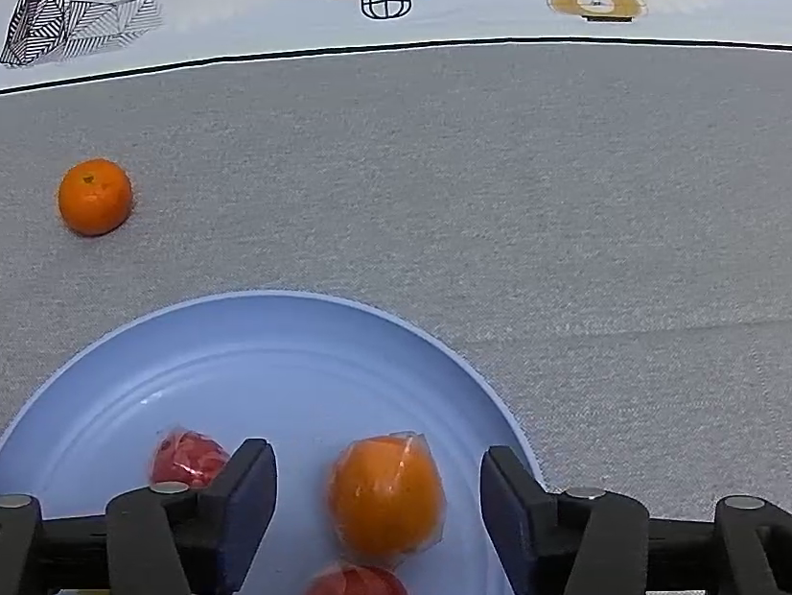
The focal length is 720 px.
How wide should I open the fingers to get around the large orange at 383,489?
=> Around 3.6 cm across.
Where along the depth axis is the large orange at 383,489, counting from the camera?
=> 21.4 cm.
